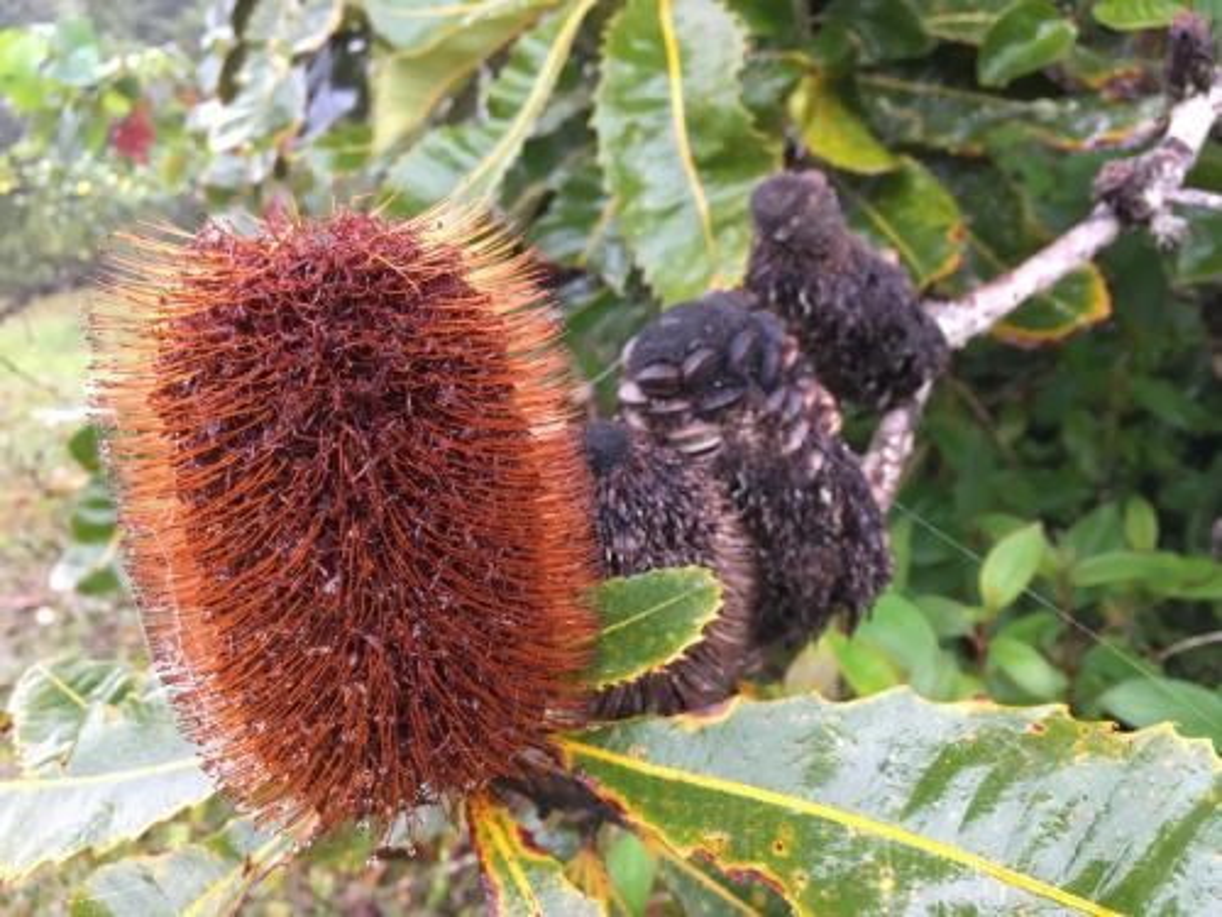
> distance from camera to the green leaf at pixel 986,113? Report lengths in millimeters. Format: JSON
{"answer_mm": 606}
> how far is it point 1132,316 to point 700,1
Report lengths in millimeters. Format: JSON
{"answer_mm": 188}
> What is the direct line distance between the brown banksia cone at pixel 348,504 and the green leaf at pixel 986,113? Report lengths in millimeters. Format: JSON
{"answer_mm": 310}
> Please estimate how far point 573,209 lies from point 1005,213. Report lengths in millimeters. Format: JSON
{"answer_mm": 143}
> How far back from the lens is the brown banksia cone at pixel 348,504? Report lengths in millimeters. Format: JSON
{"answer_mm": 381}
